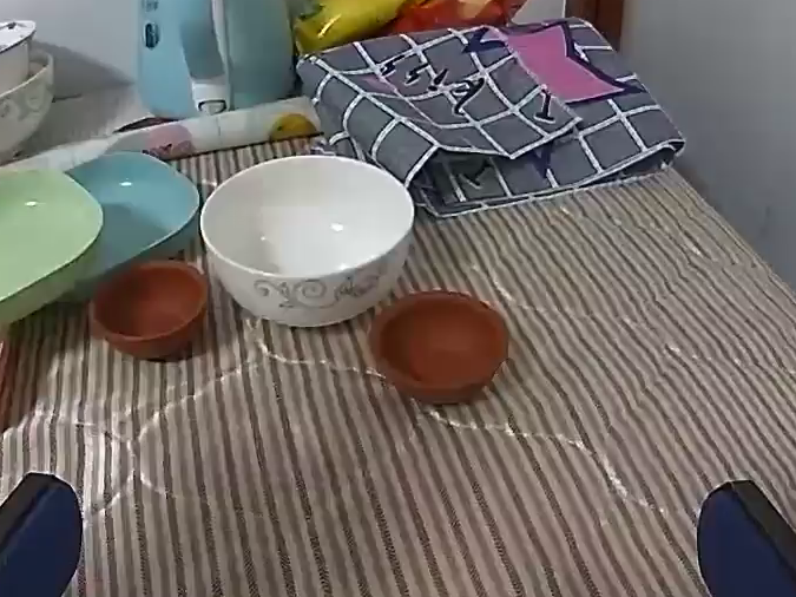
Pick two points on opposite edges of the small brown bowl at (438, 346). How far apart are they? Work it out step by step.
Actual span ≈ 7.3 cm
Edges: (369, 346), (507, 346)
Span in pixels = 507 - 369 = 138 px
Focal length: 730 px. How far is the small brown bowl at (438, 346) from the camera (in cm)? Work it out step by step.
Distance = focal length · actual span / span in pixels = 730 · 7.3 / 138 = 38.6 cm
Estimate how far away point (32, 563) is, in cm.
8.6
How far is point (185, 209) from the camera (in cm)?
49.0
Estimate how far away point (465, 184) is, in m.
0.519
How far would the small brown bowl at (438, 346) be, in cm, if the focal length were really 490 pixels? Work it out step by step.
Distance = focal length · actual span / span in pixels = 490 · 7.3 / 138 = 25.9 cm
